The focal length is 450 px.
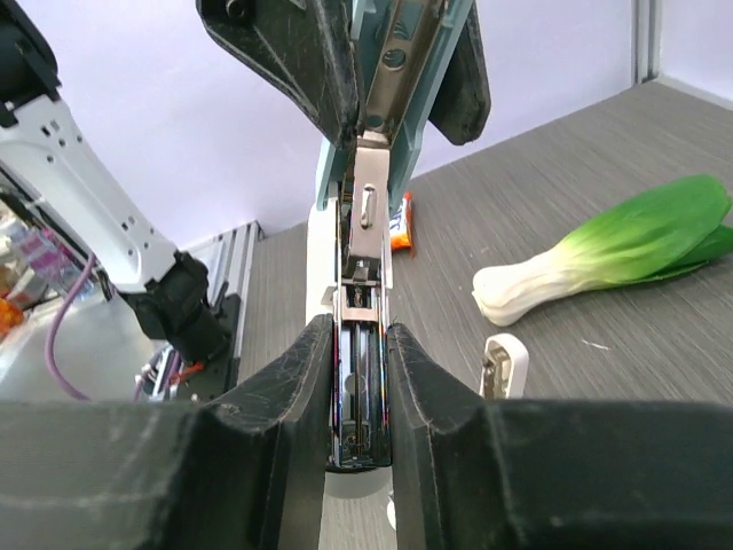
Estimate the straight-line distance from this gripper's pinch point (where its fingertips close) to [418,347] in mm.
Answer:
39

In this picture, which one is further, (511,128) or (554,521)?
(511,128)

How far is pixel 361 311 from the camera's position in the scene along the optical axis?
0.454ft

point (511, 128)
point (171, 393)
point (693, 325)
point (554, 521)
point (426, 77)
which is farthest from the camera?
point (511, 128)

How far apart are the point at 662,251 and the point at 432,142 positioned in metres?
0.47

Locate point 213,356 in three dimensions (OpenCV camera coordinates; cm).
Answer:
(-19.7, 10.5, 56.9)

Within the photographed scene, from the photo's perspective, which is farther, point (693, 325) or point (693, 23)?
point (693, 23)

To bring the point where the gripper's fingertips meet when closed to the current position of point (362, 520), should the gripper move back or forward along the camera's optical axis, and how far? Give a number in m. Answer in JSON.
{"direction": "forward", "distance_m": 0.213}

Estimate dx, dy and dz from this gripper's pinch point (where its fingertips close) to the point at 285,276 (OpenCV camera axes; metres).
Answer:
(-0.120, -0.015, 0.520)

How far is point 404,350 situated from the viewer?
0.11 m

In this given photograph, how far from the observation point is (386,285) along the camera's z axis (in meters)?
0.14

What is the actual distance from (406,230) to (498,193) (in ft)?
0.49

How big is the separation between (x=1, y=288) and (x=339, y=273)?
1247 millimetres

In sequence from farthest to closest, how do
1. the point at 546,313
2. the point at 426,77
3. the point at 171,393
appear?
the point at 171,393, the point at 546,313, the point at 426,77

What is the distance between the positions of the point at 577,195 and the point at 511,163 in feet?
0.46

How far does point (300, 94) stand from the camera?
0.13m

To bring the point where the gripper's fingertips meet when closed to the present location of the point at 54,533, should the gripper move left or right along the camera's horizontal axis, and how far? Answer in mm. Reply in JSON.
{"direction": "left", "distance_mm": 17}

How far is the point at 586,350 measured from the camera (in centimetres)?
40.1

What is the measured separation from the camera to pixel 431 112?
141mm

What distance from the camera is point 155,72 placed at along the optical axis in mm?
673

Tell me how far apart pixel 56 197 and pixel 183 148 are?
36.4 cm

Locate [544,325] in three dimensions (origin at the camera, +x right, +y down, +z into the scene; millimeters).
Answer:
(172, 50, 437)

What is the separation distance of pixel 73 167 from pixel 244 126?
37.0 cm

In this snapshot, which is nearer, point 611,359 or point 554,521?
point 554,521

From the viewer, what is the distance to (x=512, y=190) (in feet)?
2.04

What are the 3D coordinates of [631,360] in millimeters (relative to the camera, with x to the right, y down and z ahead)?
(224, 73, 378)

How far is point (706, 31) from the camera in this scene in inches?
24.61
